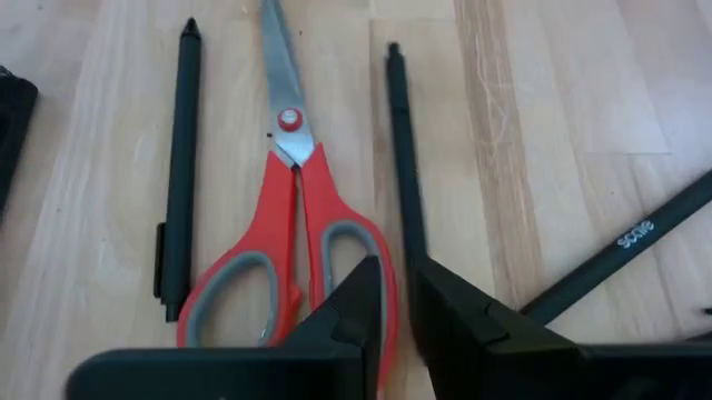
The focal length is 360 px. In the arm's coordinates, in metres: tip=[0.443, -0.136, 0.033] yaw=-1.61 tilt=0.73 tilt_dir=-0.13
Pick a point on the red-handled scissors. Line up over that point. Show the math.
Red-handled scissors: at (263, 248)
Where the gripper would land: (378, 283)
Gap right in the picture ≈ -0.044 m
Gap up in the picture ≈ 0.011 m
Picture right, in the arm's axes = (cos(yaw), sin(yaw)) = (cos(-1.61), sin(-1.61)) = (-0.039, -0.999)
Picture up, in the arm's axes = (-sin(yaw), cos(yaw)) = (0.999, -0.039)
Move = gap right × picture right + gap up × picture up = -0.044 × (-0.039, -0.999) + 0.011 × (0.999, -0.039) = (0.013, 0.044) m
Target = tip + move = (0.443, -0.136) + (0.013, 0.044) = (0.456, -0.092) m
Distance to move = √(0.013² + 0.044²) = 0.046 m
Lined up before moving (within 0.02 m)? 0.046 ≥ 0.02, so no
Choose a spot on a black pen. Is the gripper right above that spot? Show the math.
Black pen: at (174, 240)
Where the gripper would land: (378, 283)
Gap right in the picture ≈ -0.080 m
Gap up in the picture ≈ 0.015 m
Picture right, in the arm's axes = (cos(yaw), sin(yaw)) = (cos(-1.61), sin(-1.61)) = (-0.039, -0.999)
Picture up, in the arm's axes = (-sin(yaw), cos(yaw)) = (0.999, -0.039)
Move = gap right × picture right + gap up × picture up = -0.080 × (-0.039, -0.999) + 0.015 × (0.999, -0.039) = (0.018, 0.079) m
Target = tip + move = (0.443, -0.136) + (0.018, 0.079) = (0.461, -0.057) m
Distance to move = √(0.018² + 0.079²) = 0.081 m
Lined up (within 0.02 m)? 0.081 ≥ 0.02, so no
